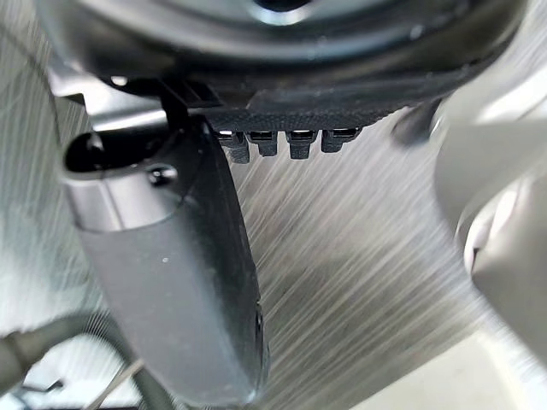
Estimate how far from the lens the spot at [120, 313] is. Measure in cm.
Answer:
5.2cm.
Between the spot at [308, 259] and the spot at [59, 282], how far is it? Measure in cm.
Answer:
103.2cm.
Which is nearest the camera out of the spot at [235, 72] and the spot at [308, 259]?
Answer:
The spot at [235, 72].
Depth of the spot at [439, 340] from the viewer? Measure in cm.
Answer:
62.9cm.
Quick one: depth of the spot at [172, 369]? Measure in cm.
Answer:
6.1cm.
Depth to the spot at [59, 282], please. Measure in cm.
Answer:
103.1cm.
